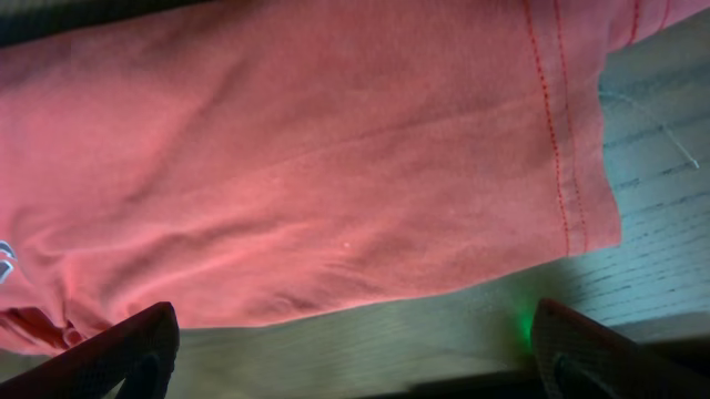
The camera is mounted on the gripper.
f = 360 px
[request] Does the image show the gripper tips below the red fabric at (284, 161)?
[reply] Yes
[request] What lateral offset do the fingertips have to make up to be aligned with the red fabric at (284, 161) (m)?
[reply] Left: 0.027 metres
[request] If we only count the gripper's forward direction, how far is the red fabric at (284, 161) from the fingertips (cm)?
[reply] Roughly 6.6 centimetres
